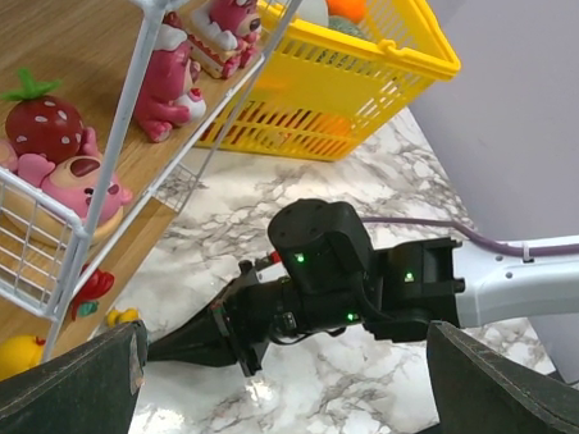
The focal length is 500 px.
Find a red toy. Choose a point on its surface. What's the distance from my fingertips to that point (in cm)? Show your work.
Where the fingertips would meet: at (284, 335), depth ≈ 14.9 cm
Red toy: at (44, 126), depth ≈ 21.1 cm
Forward = object depth - fingertip depth = 21.1 - 14.9 = 6.2 cm
Right of the fingertips ≈ -10.5 cm
Down from the fingertips ≈ -8.1 cm
Distance = sqrt(forward^2 + right^2 + down^2) = sqrt(6.2^2 + (-10.5)^2 + (-8.1)^2) = 14.6 cm
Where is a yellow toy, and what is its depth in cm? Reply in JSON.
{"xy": [18, 355], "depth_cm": 37.4}
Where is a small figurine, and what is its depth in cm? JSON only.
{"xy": [223, 30], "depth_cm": 34.0}
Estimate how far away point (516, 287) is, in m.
0.395
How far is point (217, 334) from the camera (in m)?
0.451
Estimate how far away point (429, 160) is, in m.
1.003
